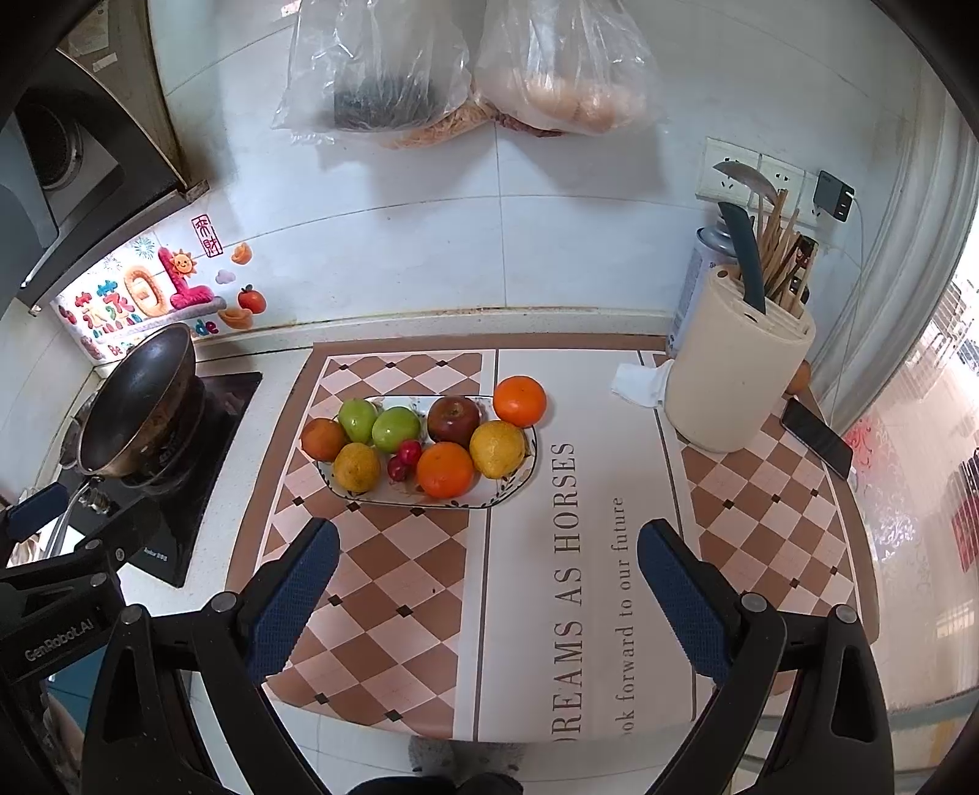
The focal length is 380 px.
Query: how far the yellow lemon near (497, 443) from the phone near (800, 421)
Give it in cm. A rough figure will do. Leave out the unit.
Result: 49
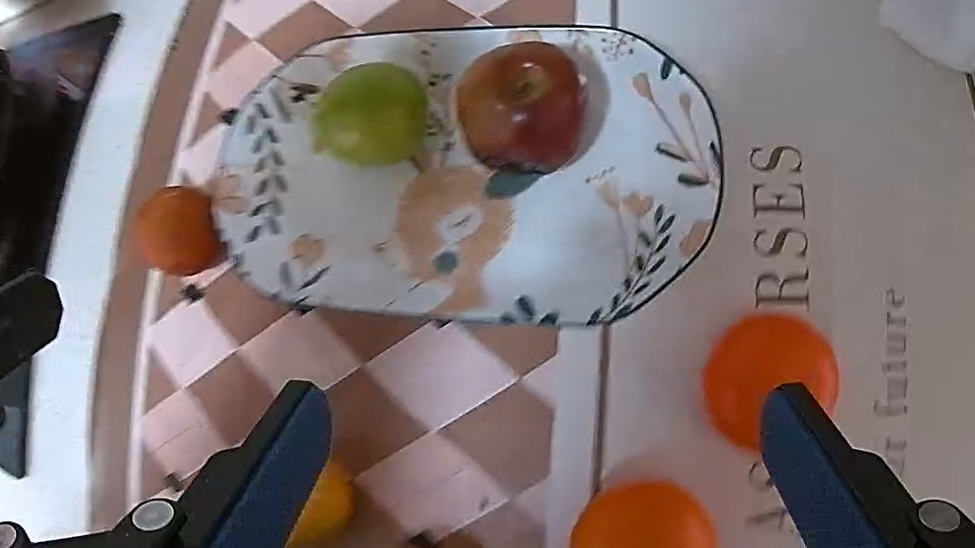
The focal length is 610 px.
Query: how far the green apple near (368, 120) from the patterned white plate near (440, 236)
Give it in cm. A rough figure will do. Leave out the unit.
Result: 7
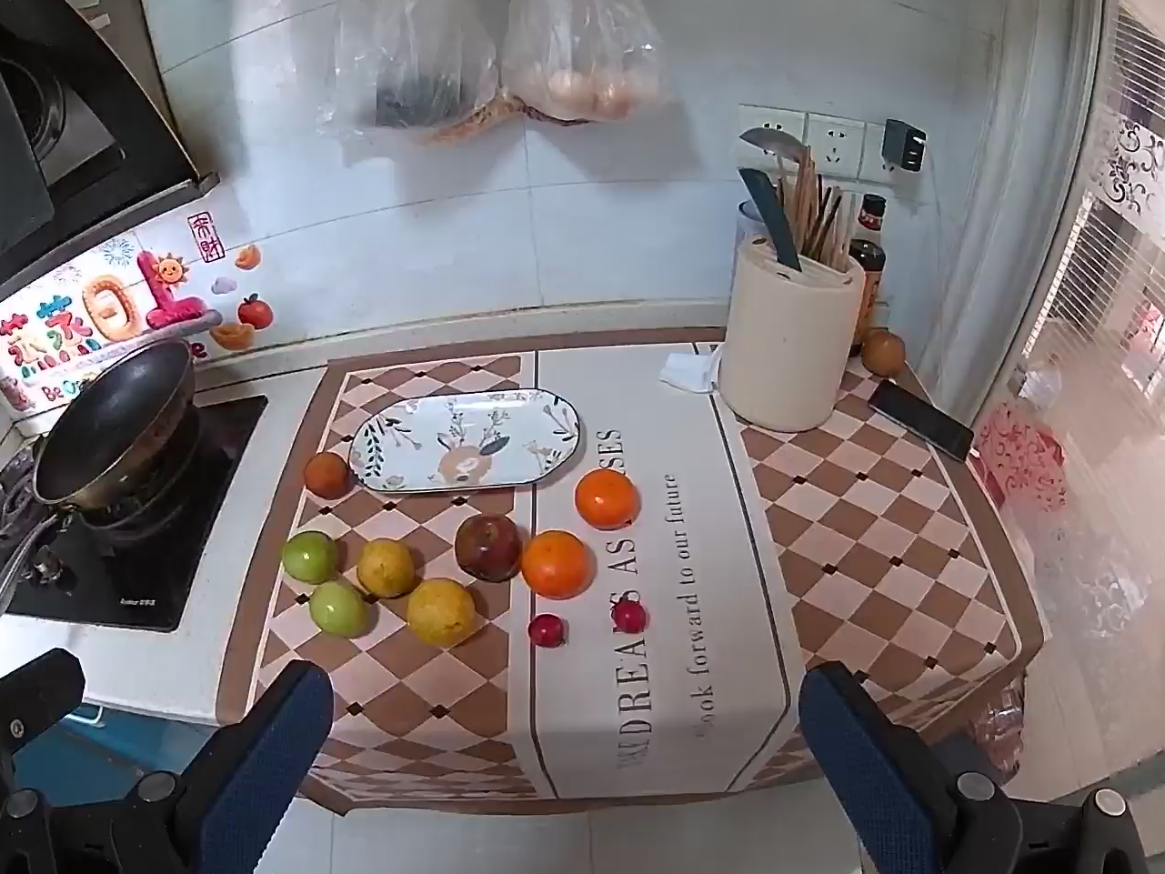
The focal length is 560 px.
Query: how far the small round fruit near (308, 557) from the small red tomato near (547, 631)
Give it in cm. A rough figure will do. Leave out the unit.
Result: 26
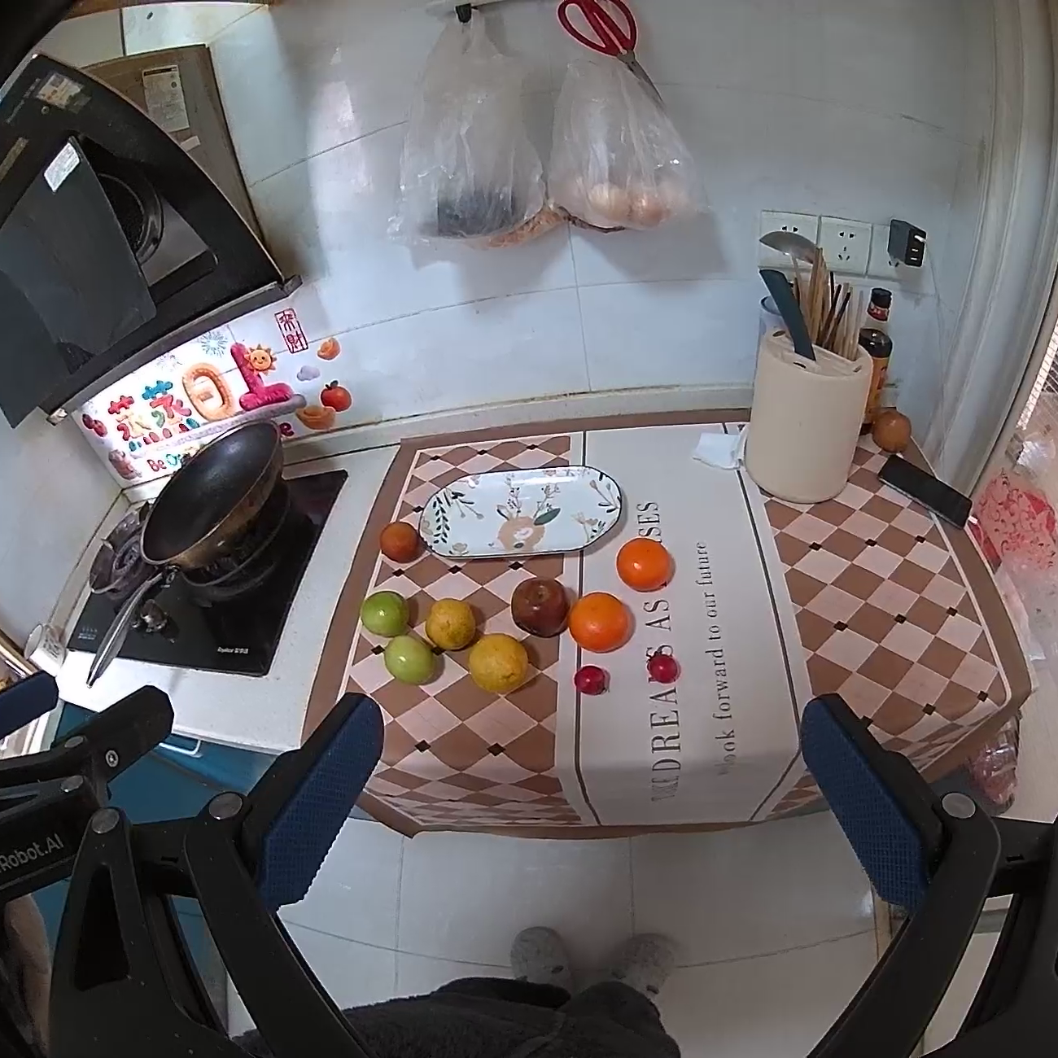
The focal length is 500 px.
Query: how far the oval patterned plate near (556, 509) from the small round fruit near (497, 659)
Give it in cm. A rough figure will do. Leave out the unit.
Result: 26
